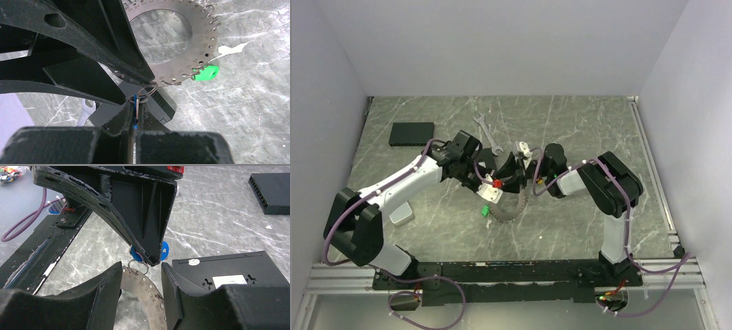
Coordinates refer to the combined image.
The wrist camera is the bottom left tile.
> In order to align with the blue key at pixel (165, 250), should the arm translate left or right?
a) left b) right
b)
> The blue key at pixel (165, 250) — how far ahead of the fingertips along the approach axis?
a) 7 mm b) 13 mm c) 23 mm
c)
